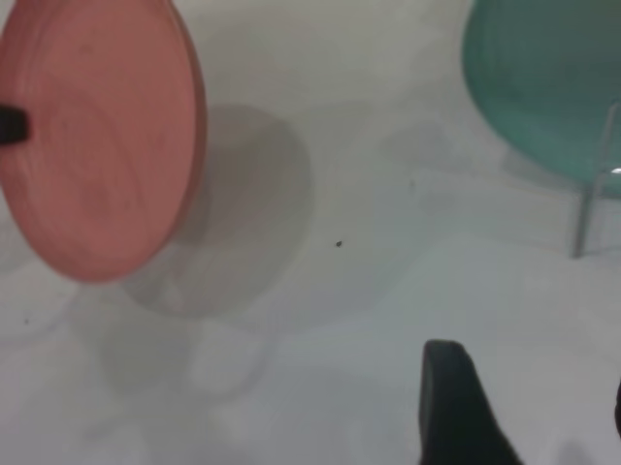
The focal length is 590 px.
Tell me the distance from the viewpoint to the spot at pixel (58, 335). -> 495 millimetres
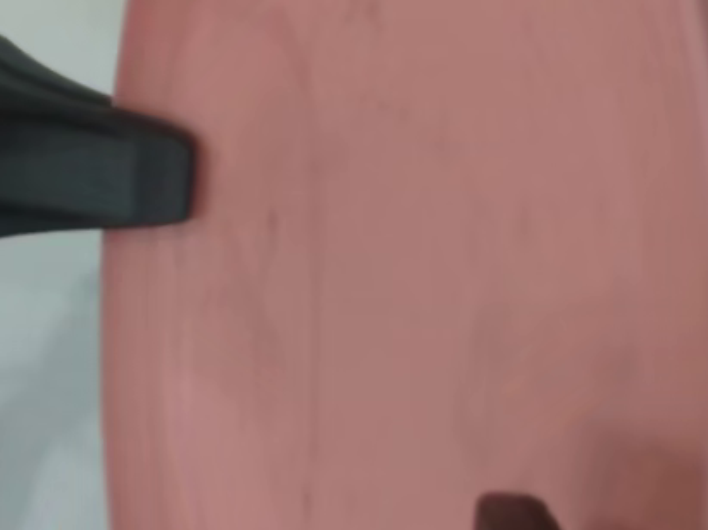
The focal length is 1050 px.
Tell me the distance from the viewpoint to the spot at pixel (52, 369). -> 541 millimetres
